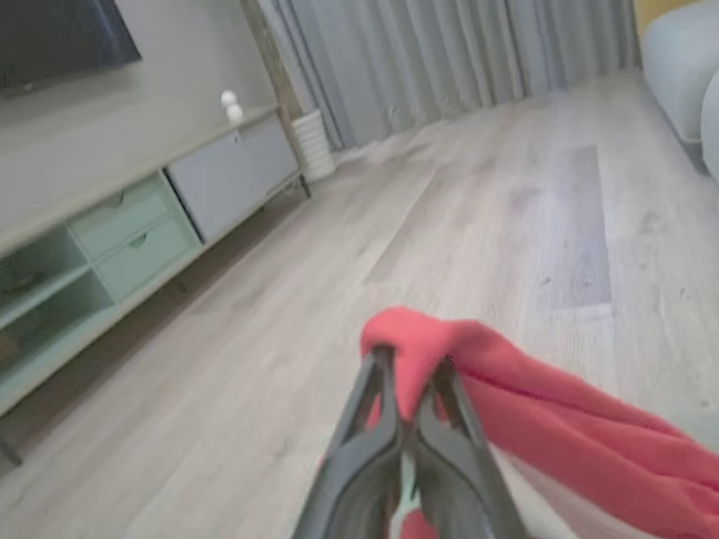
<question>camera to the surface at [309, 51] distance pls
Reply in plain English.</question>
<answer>The distance between the lens and the surface at [309, 51] is 369.1 cm.</answer>
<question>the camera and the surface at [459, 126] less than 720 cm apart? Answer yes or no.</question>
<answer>yes</answer>
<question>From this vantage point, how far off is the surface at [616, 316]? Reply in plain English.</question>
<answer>In camera coordinates, the surface at [616, 316] has a depth of 109.1 cm.</answer>
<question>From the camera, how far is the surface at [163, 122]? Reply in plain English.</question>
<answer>From where the picture was taken, the surface at [163, 122] is about 260.7 cm away.</answer>
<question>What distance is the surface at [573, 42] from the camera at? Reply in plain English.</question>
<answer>The camera sees the surface at [573, 42] at a depth of 315.7 cm.</answer>
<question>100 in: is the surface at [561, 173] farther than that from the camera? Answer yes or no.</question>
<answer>no</answer>
